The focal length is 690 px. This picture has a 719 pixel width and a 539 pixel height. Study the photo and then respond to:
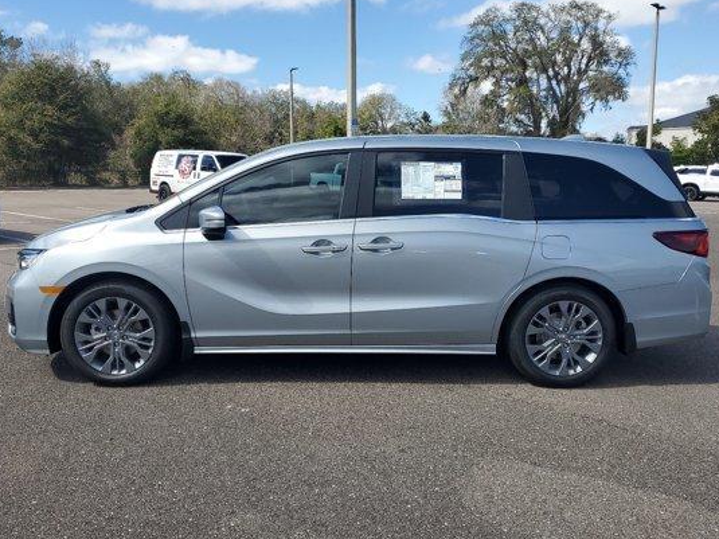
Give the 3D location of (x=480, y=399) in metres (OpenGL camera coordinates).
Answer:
(0.80, -0.86, -4.59)

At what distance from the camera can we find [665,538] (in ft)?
9.67

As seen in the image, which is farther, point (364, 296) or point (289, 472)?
point (364, 296)

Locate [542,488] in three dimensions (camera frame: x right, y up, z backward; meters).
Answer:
(0.89, -1.07, -3.38)

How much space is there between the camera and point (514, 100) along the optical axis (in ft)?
167

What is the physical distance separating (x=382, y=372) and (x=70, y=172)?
140 ft

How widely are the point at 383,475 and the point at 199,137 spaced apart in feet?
146

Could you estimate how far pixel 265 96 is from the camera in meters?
70.0

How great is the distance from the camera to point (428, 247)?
4690 millimetres

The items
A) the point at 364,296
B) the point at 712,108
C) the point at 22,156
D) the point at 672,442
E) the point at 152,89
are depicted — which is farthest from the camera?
the point at 152,89

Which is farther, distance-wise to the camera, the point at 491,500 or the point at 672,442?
the point at 672,442

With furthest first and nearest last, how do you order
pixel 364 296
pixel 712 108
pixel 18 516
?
pixel 712 108 > pixel 364 296 > pixel 18 516

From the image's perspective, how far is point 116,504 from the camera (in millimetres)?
3196

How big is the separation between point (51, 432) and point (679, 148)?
52.7 meters

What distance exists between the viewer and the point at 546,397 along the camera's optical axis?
15.4 feet

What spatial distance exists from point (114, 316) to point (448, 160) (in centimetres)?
255

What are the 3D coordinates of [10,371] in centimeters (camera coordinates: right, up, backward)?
(-258, -75, -513)

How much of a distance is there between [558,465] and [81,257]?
329cm

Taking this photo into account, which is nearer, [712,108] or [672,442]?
[672,442]

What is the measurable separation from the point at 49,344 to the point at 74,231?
0.81 metres

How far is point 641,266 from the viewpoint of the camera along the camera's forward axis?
4776 mm

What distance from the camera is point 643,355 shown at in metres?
5.73

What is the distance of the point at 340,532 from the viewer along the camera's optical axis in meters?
2.97
